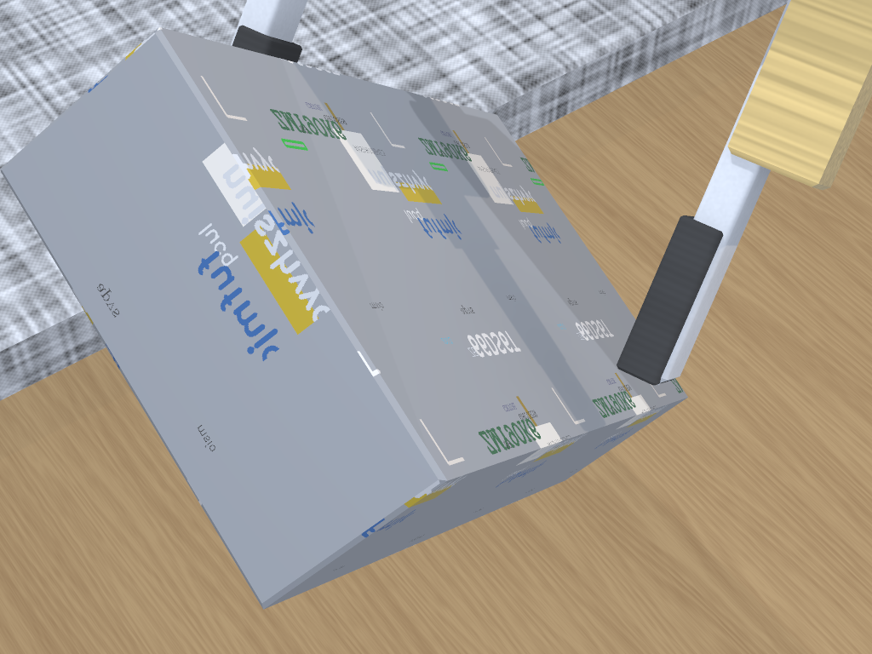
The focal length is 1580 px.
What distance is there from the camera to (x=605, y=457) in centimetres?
129.3

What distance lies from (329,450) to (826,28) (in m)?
0.12

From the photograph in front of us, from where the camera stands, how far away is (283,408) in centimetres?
23.9

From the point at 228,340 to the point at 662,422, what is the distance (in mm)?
1100

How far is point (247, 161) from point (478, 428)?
0.183 feet

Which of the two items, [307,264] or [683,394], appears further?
[683,394]

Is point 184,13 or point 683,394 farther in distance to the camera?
point 184,13

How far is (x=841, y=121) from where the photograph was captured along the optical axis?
27.6 cm

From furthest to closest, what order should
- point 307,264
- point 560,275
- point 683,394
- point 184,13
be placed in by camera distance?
1. point 184,13
2. point 683,394
3. point 560,275
4. point 307,264

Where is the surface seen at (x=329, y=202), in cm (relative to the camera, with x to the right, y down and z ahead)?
(-1.7, -2.1, 26.0)

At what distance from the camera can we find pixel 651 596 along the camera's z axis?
1210 mm

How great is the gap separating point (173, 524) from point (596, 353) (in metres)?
0.95

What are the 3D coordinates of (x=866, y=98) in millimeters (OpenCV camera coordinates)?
(78, -41, 284)

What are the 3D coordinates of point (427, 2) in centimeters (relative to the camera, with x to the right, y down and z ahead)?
(-0.4, -14.2, 68.9)

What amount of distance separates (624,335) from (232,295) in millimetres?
142

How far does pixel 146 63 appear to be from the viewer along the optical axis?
246mm

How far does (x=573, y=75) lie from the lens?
0.67 meters

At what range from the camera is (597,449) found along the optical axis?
1.161 feet

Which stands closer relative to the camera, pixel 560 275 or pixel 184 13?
pixel 560 275

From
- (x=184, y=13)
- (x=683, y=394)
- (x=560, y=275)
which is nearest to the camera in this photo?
(x=560, y=275)

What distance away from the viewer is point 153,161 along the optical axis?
246 millimetres

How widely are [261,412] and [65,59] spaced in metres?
0.46

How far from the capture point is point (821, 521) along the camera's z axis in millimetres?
1257
